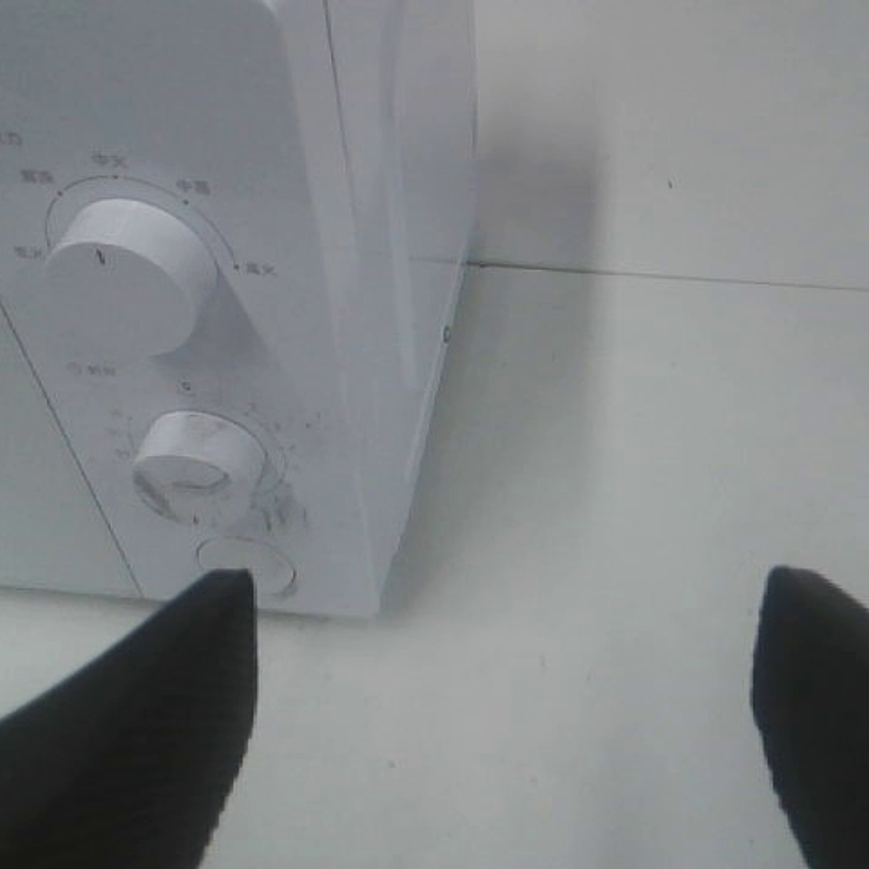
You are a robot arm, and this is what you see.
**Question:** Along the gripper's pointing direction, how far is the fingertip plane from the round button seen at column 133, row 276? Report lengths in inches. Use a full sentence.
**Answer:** The forward offset of the round button seen at column 133, row 276 from the gripper's fingertips along the gripper's pointing direction is 4 in.

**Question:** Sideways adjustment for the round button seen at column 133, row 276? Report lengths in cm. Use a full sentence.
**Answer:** The off-center distance of the round button seen at column 133, row 276 from the gripper centerline is 9 cm to the left.

